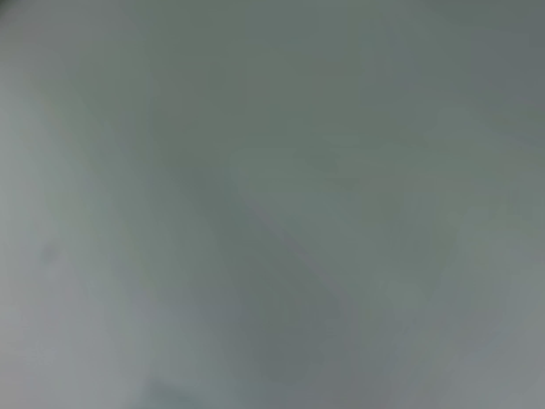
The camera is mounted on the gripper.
[INFO] measured distance the spot at pixel (48, 307) to the spot at pixel (161, 66) (centimetres): 5.4
[INFO] 3D dist the spot at pixel (339, 242) to the spot at pixel (194, 385) (centimetres): 4.1
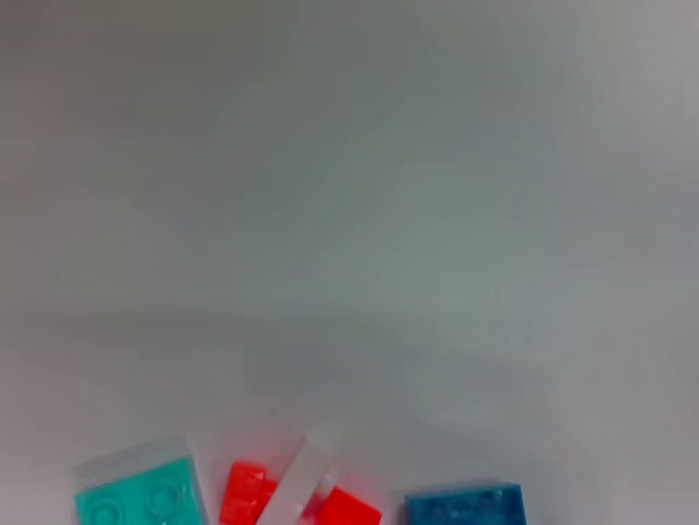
[INFO] measured distance the blue block at (466, 509) to the teal block at (143, 504) (centimetres): 8.8
[INFO] 3D dist the spot at pixel (250, 53) to the spot at pixel (662, 412) (centimetres): 17.0
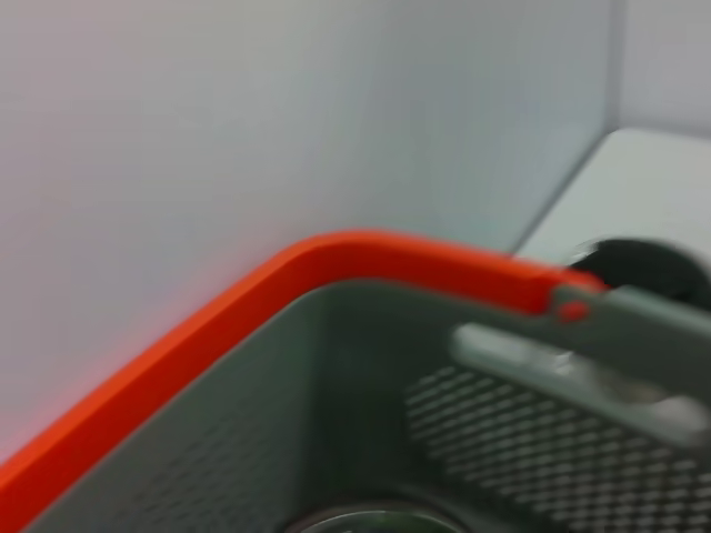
[INFO] measured distance the orange clip at (334, 261) to the spot at pixel (273, 433) (centimetres): 10.0
[INFO] 3D dist the spot at pixel (173, 244) to the spot at pixel (430, 98) (centimetres): 21.1
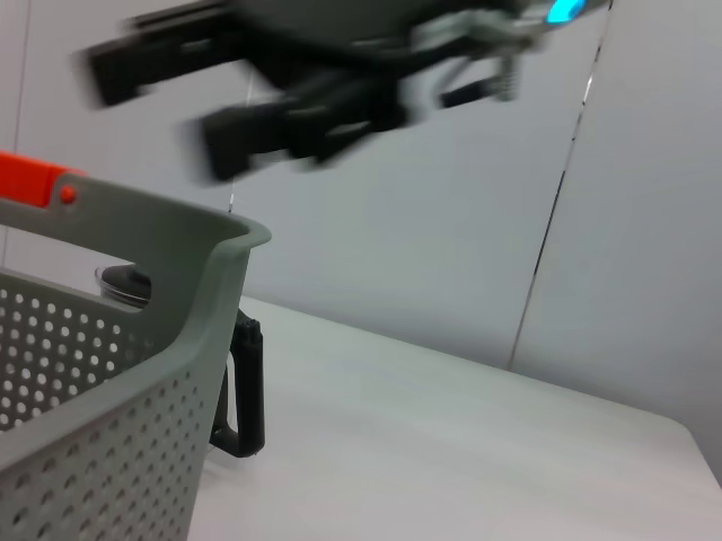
[INFO] measured distance the spot at pixel (636, 86) to the black handle at (244, 388) (centimetres): 54.8
[INFO] 3D dist the spot at pixel (718, 381) to the spot at pixel (214, 325) (centimetres): 68.7
